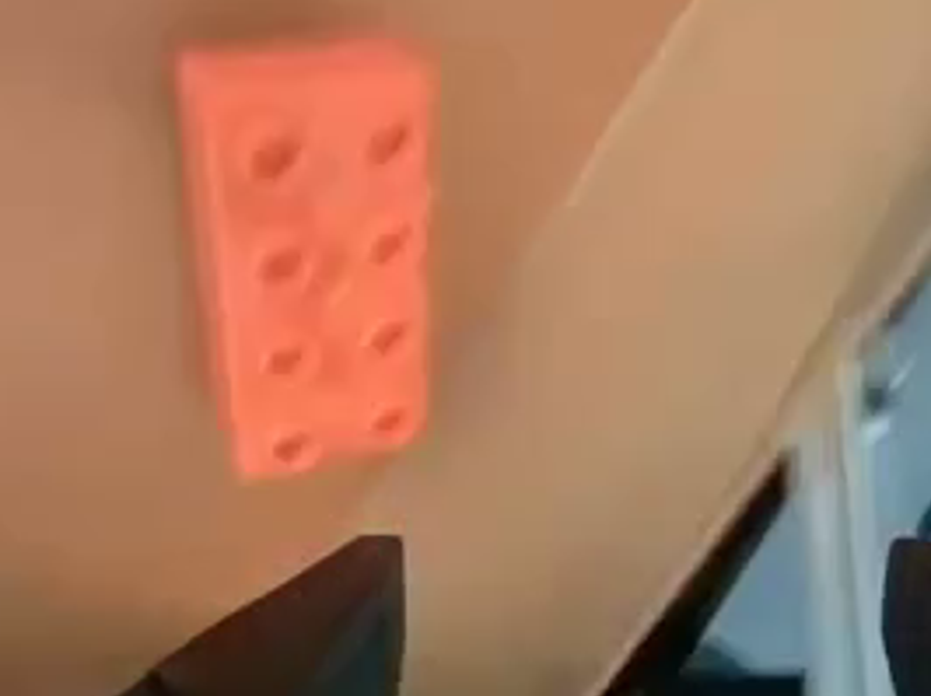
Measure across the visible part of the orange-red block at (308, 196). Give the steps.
True size: about 7.1 cm
Endpoints: (308, 40), (308, 470)
Apparent size = 470 - 40 = 430 px
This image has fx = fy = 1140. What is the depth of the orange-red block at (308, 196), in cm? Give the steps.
Distance from the camera = focal length * true size / apparent size = 1140 * 7.1 / 430 = 18.8 cm
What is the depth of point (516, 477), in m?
0.249
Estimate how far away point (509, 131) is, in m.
0.202
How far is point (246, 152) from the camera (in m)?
0.160
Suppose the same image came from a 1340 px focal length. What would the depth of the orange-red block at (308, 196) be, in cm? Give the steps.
Distance from the camera = focal length * true size / apparent size = 1340 * 7.1 / 430 = 22.1 cm
